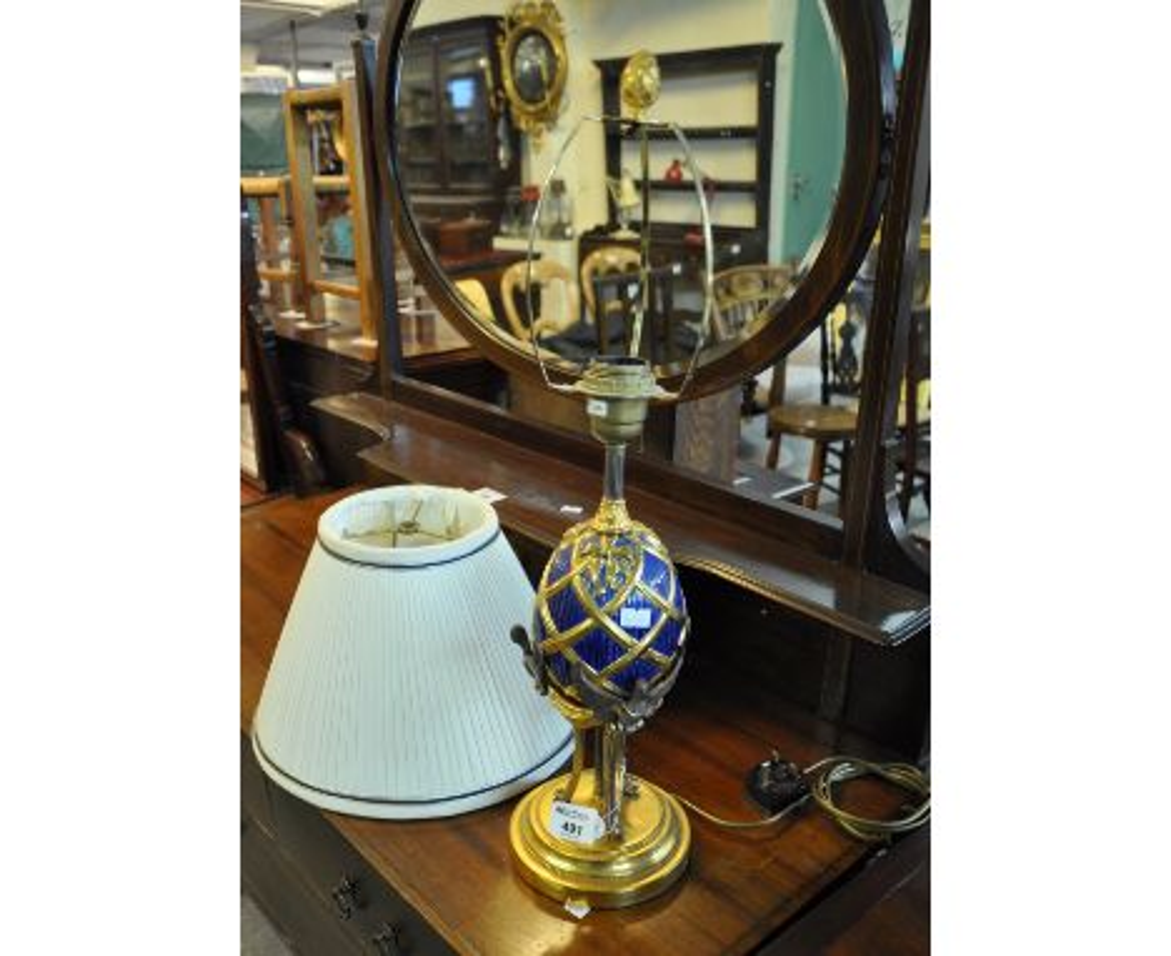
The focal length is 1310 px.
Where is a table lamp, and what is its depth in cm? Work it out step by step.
Pixel: (609, 631)
Edges: (594, 902), (646, 53)
Size in the image = sqrt((646 - 594)**2 + (902 - 53)**2) = 851 px
Real size ~ 69.6 cm
Distance = focal length * real size / size in the image = 1310 * 69.6 / 851 = 107.1 cm
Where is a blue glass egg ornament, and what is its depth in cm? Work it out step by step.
Pixel: (609, 611)
Edges: (604, 691), (619, 529)
Size in the image = sqrt((619 - 604)**2 + (691 - 529)**2) = 163 px
Real size ~ 13.2 cm
Distance = focal length * real size / size in the image = 1310 * 13.2 / 163 = 106.1 cm
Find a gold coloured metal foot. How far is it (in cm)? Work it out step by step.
Pixel: (604, 857)
Edges: (514, 847), (689, 847)
Size in the image = 689 - 514 = 175 px
Real size ~ 15.3 cm
Distance = focal length * real size / size in the image = 1310 * 15.3 / 175 = 114.5 cm
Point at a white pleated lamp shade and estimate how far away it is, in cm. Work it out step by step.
Pixel: (406, 664)
Edges: (401, 817), (416, 486)
Size in the image = sqrt((416 - 401)**2 + (817 - 486)**2) = 331 px
Real size ~ 28.8 cm
Distance = focal length * real size / size in the image = 1310 * 28.8 / 331 = 114.0 cm
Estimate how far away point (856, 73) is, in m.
1.195
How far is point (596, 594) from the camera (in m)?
1.053
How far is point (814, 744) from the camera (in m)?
1.341
